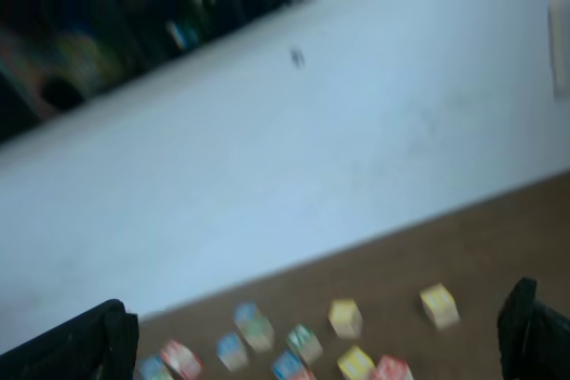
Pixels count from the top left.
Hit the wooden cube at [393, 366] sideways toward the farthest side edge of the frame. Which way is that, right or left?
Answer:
left
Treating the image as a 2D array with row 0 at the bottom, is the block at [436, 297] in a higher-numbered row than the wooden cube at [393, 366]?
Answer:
yes
